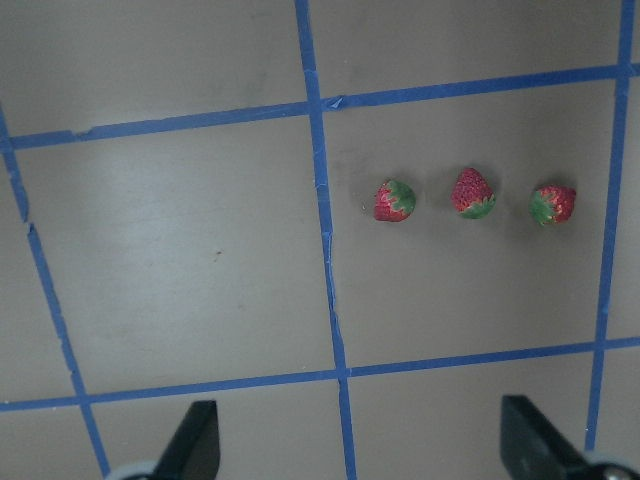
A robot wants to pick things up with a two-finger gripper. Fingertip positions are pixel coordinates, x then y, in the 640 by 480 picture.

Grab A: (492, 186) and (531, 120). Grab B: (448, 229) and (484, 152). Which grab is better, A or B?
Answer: B

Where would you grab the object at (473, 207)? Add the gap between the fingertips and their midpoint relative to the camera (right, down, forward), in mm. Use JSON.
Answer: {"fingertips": [[446, 221], [488, 162]], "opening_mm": 57, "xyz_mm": [117, -39, 372]}

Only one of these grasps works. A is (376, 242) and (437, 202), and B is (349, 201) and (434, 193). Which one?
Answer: B

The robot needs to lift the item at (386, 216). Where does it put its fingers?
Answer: [[360, 221], [419, 177]]

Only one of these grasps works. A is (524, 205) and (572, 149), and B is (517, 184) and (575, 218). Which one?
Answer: B

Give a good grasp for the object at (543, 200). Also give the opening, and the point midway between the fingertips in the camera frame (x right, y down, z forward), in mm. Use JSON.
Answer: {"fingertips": [[528, 232], [565, 170]], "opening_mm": 56, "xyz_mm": [182, -32, 376]}

